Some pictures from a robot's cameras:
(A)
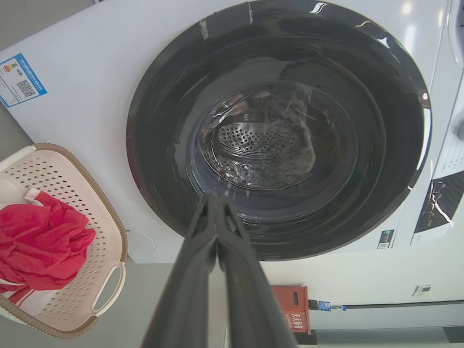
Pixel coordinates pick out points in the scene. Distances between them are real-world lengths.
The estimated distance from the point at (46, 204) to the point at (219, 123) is 36.6 centimeters.
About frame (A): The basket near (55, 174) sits 41.0 centimeters from the camera.
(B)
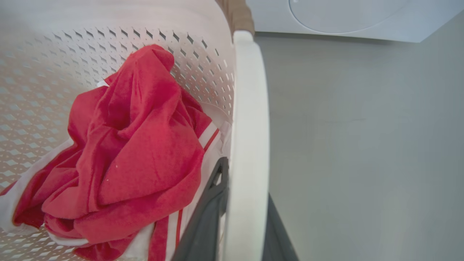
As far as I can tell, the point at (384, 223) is 18.4 centimeters from the camera.
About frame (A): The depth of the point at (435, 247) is 112.1 centimeters.
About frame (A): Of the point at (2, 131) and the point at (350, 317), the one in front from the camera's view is the point at (2, 131).
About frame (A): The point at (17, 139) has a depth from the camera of 42.5 centimeters.
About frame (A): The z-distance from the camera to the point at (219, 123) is 40.3 centimeters.
